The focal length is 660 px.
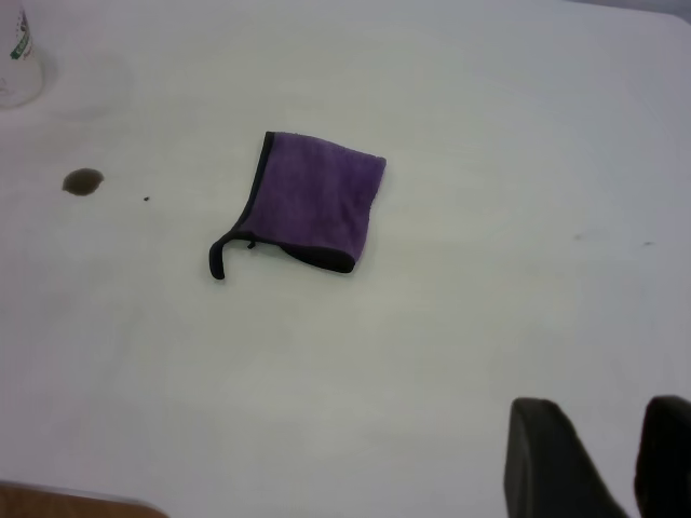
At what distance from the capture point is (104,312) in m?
0.516

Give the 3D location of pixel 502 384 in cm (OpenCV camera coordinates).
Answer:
(12.3, 9.1, 49.7)

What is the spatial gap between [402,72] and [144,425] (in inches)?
16.40

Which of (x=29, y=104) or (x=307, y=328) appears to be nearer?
(x=307, y=328)

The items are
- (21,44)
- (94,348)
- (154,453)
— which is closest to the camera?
(154,453)

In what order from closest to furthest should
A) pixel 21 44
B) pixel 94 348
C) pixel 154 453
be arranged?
pixel 154 453
pixel 94 348
pixel 21 44

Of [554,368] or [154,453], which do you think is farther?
[554,368]

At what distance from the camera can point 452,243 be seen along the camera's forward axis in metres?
0.562

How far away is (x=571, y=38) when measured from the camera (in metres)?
0.700

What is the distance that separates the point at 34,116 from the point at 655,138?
1.919ft

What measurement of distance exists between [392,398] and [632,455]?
174mm

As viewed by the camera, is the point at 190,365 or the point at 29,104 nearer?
the point at 190,365

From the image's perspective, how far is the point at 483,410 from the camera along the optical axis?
48.6 cm

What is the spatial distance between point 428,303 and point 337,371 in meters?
0.094

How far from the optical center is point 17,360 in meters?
0.494

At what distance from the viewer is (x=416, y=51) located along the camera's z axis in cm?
68.1

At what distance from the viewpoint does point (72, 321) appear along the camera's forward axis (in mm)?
512

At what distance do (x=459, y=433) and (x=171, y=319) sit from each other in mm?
235

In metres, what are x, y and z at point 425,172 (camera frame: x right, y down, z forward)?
(0.079, -0.085, 0.600)

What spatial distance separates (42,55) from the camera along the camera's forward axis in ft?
2.155

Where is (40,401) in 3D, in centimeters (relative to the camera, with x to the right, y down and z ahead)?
(-21.6, 9.9, 47.9)

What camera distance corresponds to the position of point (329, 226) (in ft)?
1.820

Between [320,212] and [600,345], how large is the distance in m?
0.250
